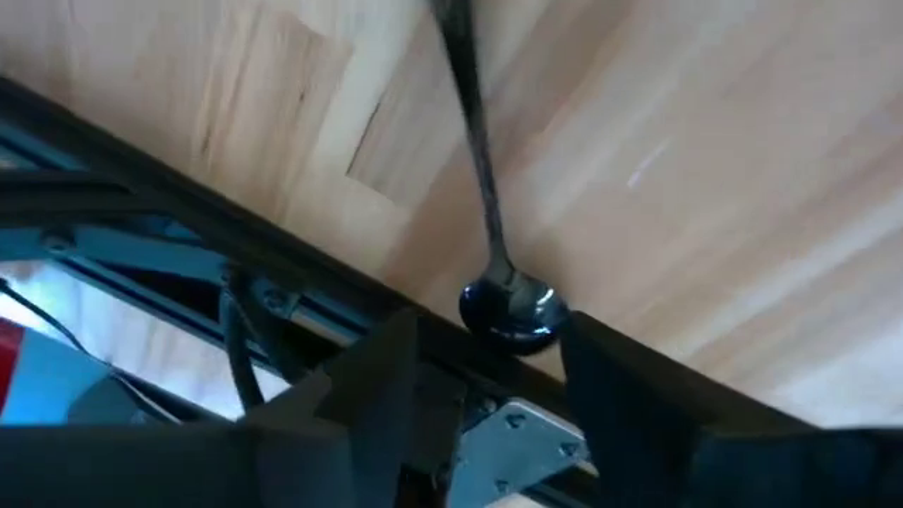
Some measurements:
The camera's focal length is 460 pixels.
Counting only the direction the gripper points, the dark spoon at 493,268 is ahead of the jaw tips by 3.1 inches.
